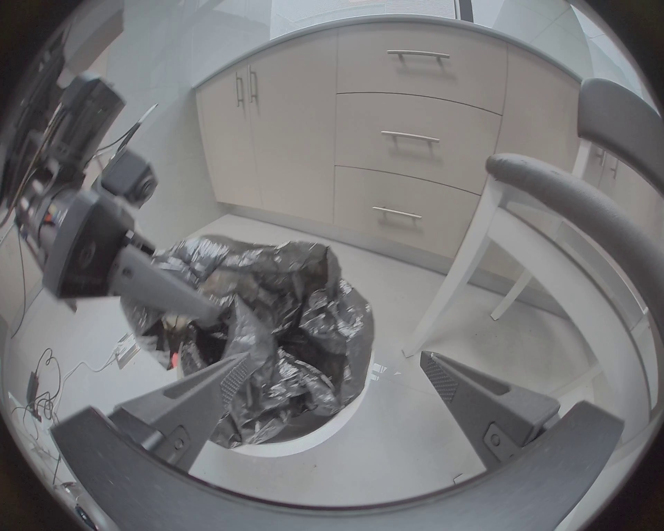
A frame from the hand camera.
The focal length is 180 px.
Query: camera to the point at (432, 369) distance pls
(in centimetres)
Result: 7.5 cm
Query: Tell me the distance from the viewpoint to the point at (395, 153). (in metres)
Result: 0.439 m
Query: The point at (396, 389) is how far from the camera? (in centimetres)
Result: 34.7 cm
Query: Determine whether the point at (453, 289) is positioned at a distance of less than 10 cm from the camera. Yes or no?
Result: no
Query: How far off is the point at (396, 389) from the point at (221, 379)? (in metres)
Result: 0.414 m
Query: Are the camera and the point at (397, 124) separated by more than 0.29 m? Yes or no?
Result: yes
